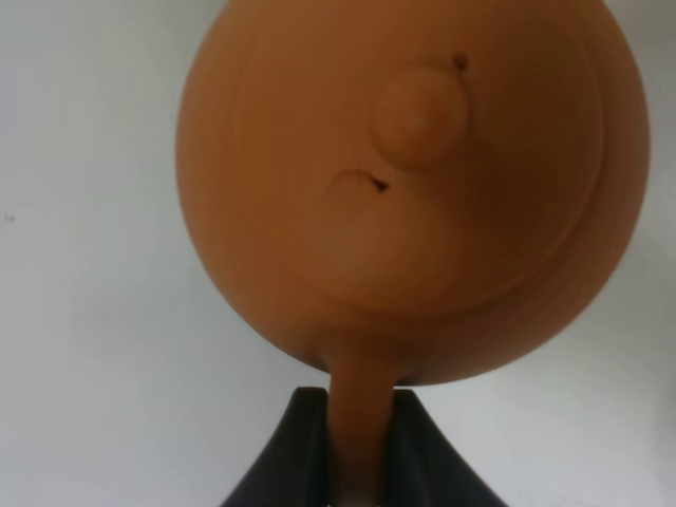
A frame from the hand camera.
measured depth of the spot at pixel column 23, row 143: 11.0 in.
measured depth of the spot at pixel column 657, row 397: 8.1 in.
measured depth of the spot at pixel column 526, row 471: 10.4 in.
